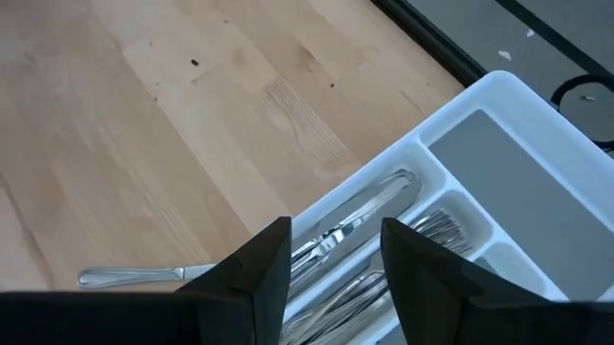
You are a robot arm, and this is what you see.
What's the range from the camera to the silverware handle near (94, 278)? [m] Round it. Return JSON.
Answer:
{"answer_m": 0.32}
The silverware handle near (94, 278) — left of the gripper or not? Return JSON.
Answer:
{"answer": true}
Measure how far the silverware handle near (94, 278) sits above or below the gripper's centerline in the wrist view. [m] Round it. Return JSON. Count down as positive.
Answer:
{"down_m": 0.16}
